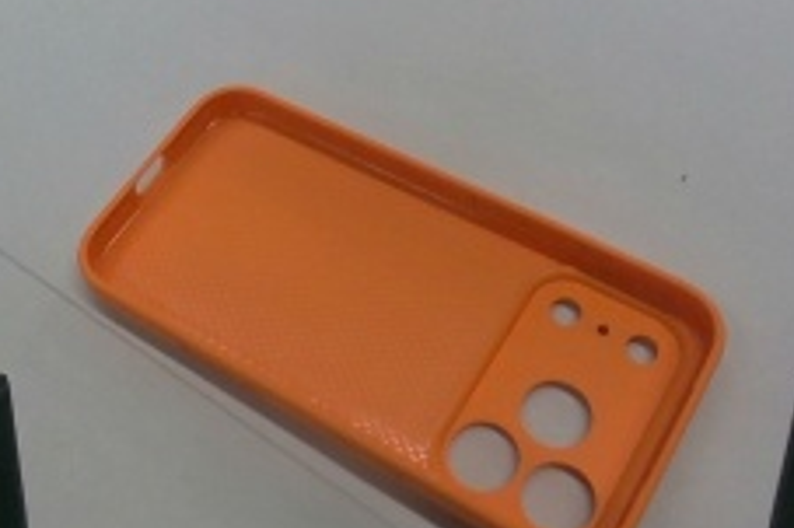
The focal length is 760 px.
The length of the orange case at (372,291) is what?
About 0.157 m.
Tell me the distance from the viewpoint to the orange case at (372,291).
About 0.200 m.
